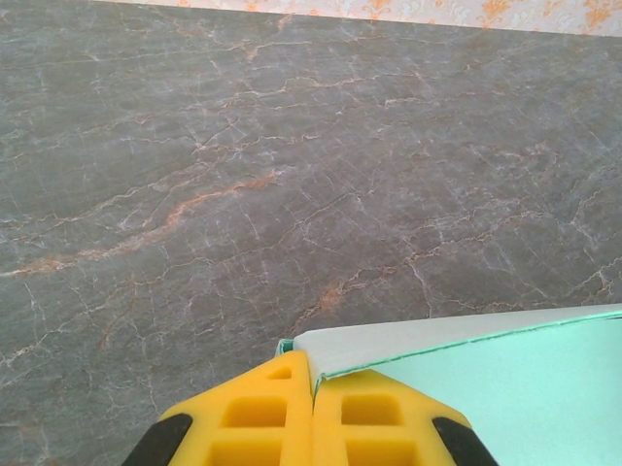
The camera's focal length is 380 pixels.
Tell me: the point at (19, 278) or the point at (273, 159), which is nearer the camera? point at (19, 278)
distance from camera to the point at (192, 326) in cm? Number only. 20.9
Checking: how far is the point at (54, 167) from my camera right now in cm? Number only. 25.8
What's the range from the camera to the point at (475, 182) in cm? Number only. 30.5
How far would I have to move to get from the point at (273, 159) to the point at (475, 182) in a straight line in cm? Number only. 16.2
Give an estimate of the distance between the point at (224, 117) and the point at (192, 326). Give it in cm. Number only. 17.6
